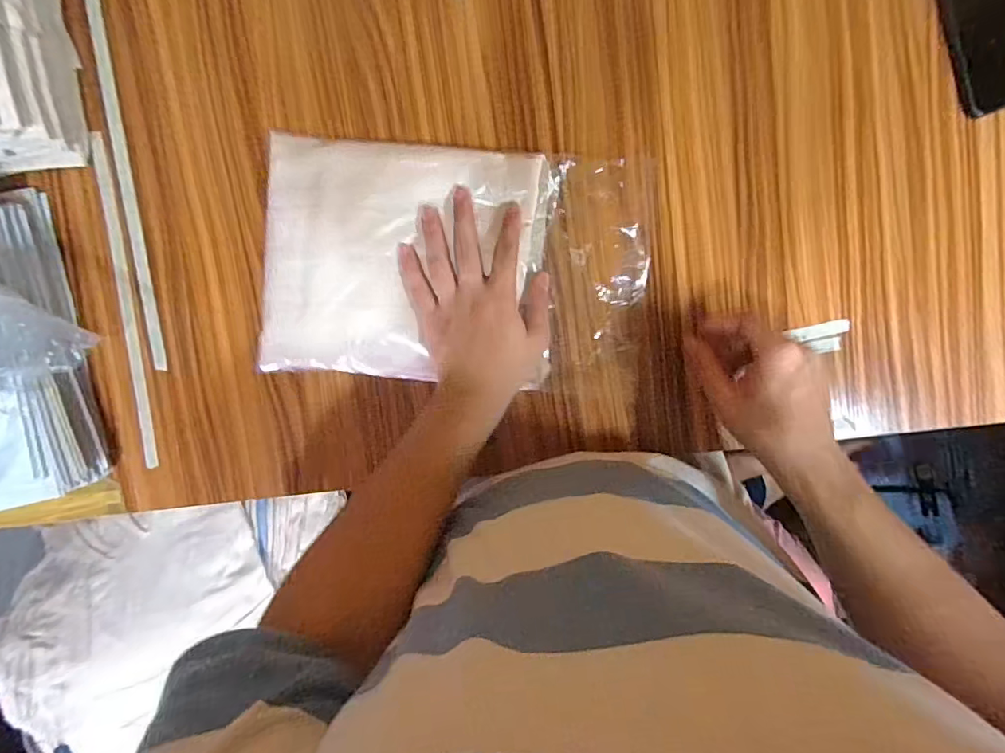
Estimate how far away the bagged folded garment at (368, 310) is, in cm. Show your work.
Opposite edges: (263, 251), (648, 276)
Physical span ≈ 35.0 cm
Span in pixels = √((648 - 263)² + (276 - 251)²) = 386 px
Focal length ≈ 540 px
Distance = focal length · physical span / span in pixels = 540 · 35.0 / 386 = 49.0 cm
